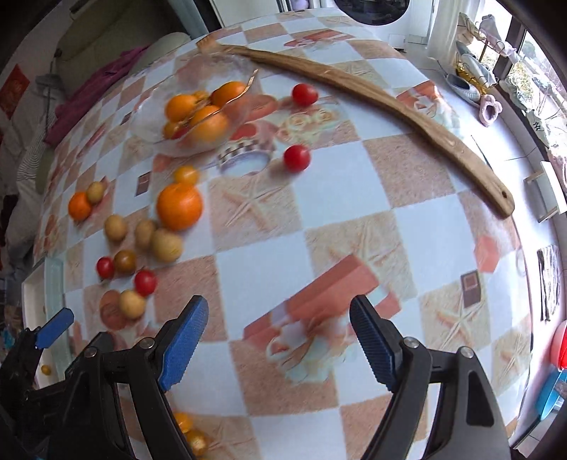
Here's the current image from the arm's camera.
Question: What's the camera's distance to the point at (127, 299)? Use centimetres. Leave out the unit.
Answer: 14.0

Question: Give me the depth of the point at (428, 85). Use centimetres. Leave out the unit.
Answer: 15.3

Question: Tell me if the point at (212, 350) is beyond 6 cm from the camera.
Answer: yes

